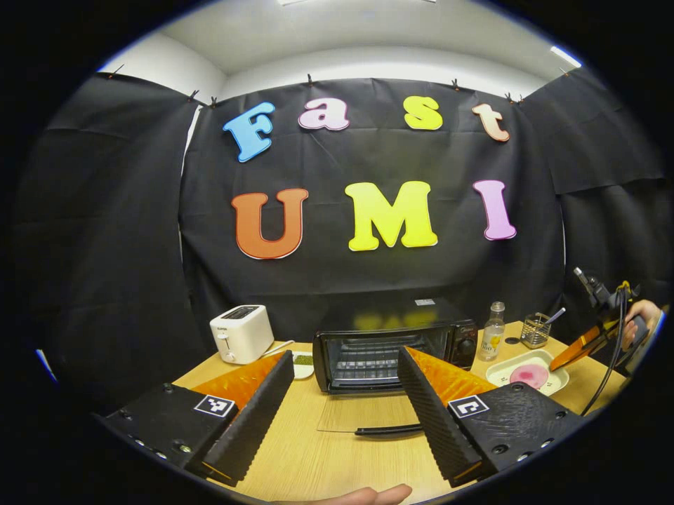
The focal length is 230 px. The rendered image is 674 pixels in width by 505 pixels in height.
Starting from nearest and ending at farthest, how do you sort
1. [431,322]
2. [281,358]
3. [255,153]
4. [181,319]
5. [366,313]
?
[281,358], [431,322], [366,313], [181,319], [255,153]

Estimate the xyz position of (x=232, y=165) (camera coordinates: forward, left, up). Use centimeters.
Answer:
(79.1, 43.7, 40.9)

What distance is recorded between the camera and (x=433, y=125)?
728 millimetres

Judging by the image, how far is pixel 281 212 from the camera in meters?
0.809

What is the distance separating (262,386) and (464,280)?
822mm

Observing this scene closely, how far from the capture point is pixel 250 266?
0.804m

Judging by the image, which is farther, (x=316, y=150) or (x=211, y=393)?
(x=316, y=150)

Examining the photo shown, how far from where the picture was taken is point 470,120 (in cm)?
67.9

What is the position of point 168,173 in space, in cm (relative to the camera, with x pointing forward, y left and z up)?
(63.8, 66.0, 35.0)

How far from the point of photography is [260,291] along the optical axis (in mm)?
800

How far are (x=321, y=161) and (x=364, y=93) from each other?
464 mm

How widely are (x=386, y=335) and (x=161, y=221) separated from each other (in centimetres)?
84.0

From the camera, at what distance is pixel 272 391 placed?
0.095m

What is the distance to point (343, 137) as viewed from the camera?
0.803m

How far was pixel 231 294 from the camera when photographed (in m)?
0.800

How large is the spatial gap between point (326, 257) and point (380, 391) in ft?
1.762

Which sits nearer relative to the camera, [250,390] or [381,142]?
[250,390]

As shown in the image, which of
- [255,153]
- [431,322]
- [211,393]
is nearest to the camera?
[211,393]

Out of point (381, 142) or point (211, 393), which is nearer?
point (211, 393)

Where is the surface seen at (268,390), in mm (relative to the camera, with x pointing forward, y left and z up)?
(91, 37, -80)

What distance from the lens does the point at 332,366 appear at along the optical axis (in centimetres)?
42.6

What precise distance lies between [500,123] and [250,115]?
1141mm

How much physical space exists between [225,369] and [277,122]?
1.051 meters
